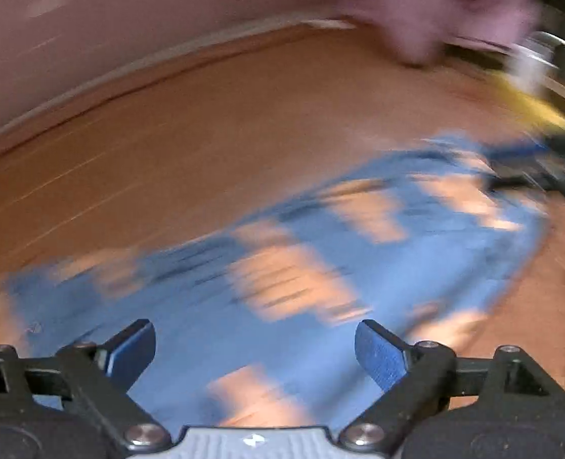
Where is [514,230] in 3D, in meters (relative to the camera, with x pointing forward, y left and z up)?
(0.289, -0.204, 0.000)

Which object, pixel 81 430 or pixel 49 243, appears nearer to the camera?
pixel 81 430

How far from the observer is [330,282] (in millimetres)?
252

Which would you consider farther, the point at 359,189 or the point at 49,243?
the point at 359,189

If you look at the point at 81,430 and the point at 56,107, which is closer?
the point at 81,430

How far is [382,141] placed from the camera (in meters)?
0.370

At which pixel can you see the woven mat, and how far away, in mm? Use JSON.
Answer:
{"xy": [192, 322], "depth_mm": 229}

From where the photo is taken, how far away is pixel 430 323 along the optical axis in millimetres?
232

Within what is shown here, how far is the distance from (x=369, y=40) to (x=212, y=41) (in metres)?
0.254

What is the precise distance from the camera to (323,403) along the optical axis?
19.8cm

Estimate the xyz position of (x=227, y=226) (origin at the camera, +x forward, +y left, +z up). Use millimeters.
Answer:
(285, 41, 2)

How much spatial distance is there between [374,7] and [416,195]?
36.2 cm

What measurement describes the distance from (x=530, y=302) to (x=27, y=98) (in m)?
0.588

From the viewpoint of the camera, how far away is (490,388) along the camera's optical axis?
0.070 m

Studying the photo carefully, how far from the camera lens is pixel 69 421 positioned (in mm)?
54

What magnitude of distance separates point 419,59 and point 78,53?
1.576 feet

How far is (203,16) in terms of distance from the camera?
509 millimetres

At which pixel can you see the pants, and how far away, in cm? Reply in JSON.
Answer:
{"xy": [303, 289], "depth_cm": 24.8}

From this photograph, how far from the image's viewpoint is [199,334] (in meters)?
0.224
